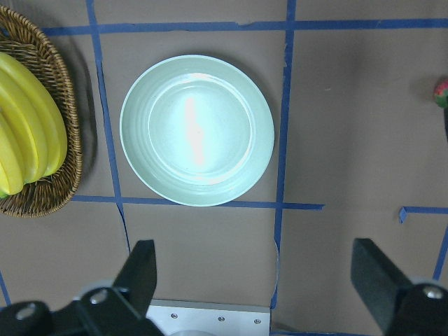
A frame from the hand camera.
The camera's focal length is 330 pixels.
Question: What's the minimum gripper opening that fits around the plate? Give it in centimetres. Leave out the unit.
Answer: 19

Question: Depth estimate for the plate, please. Give it in centimetres. Leave out the unit.
Answer: 43

